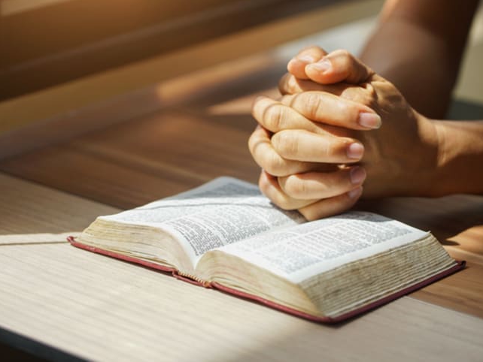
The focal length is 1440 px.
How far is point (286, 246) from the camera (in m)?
0.767
